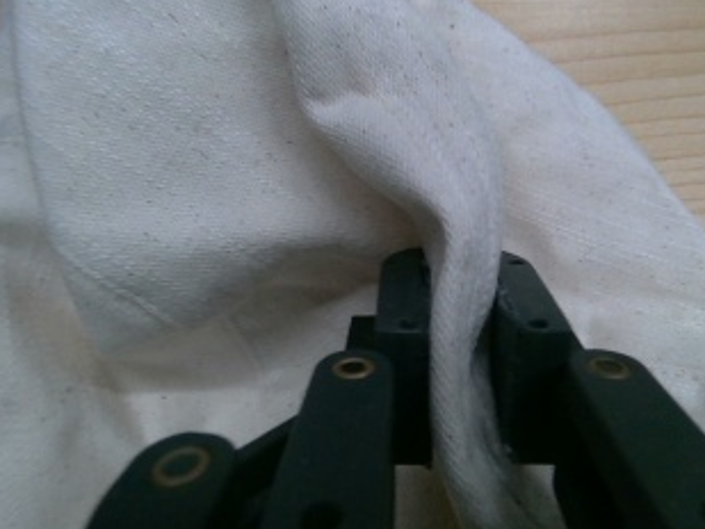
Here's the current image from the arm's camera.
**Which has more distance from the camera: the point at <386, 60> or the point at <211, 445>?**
I'd go with the point at <386, 60>.

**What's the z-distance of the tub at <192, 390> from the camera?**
The camera can't see the tub from here.

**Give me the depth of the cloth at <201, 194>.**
10.0 cm from the camera.

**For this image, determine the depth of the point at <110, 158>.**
It's 9.9 cm away.

